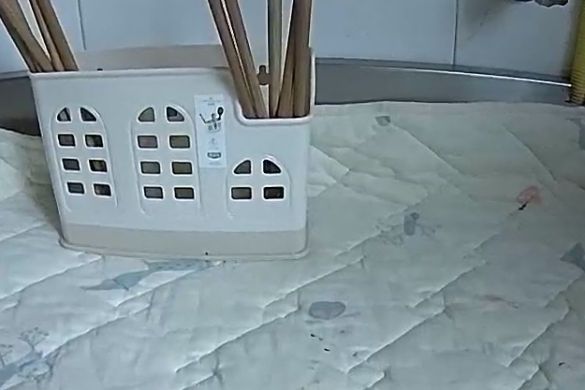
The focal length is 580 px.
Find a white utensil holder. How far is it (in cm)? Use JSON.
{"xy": [159, 166], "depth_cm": 38.9}
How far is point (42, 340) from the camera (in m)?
0.353
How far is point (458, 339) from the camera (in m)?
0.327
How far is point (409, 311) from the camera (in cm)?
35.5
